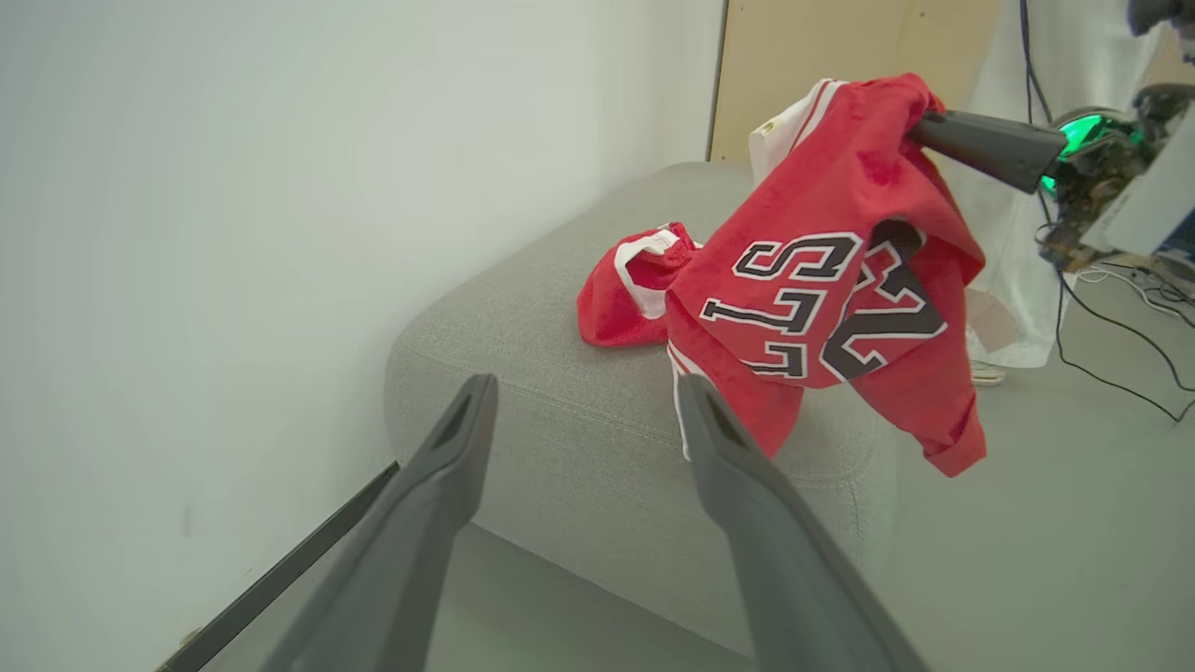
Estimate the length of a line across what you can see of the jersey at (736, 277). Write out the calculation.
Real span: about 28.2 cm
Edge pixels: (589, 280), (975, 274)
Span in the image = sqrt((975 - 589)^2 + (280 - 274)^2) = 386 px
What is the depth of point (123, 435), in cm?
38.9
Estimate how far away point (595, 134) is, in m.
0.976
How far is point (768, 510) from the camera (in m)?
0.069
